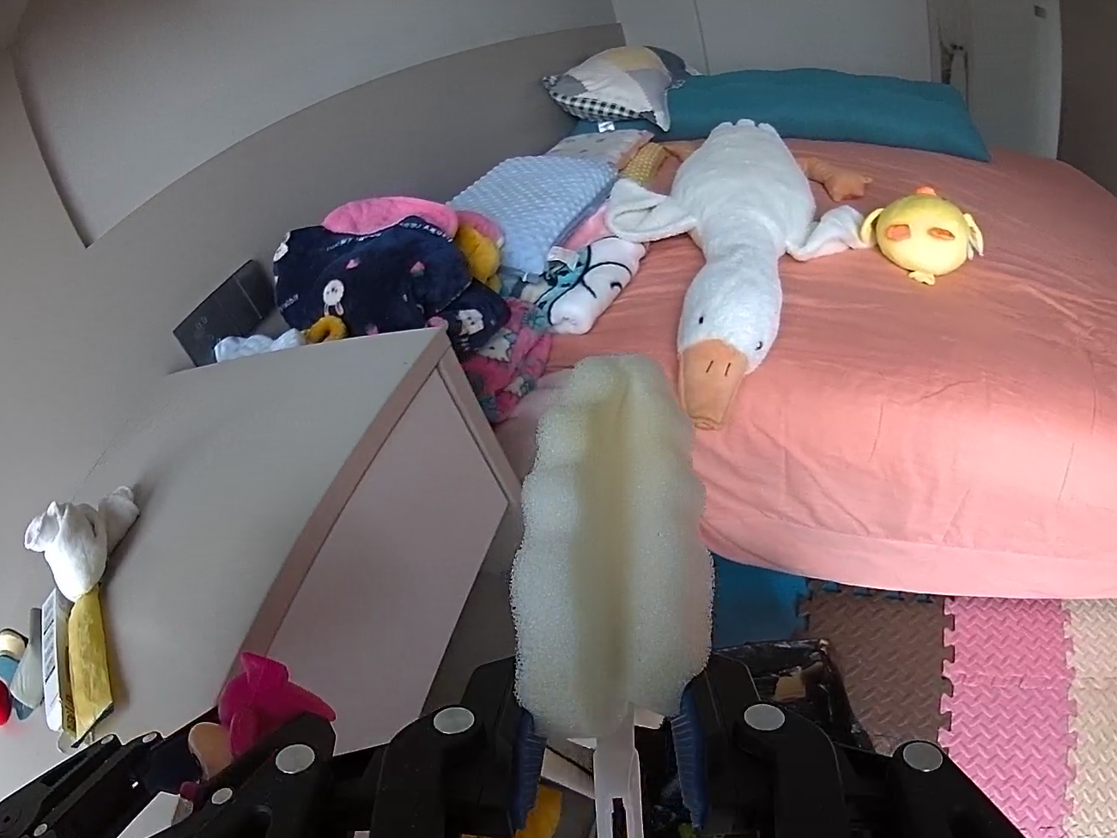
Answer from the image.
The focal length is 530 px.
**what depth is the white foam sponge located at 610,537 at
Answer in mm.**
The white foam sponge located at 610,537 is at a depth of 94 mm.

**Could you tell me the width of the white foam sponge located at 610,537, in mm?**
The white foam sponge located at 610,537 is approximately 33 mm in width.

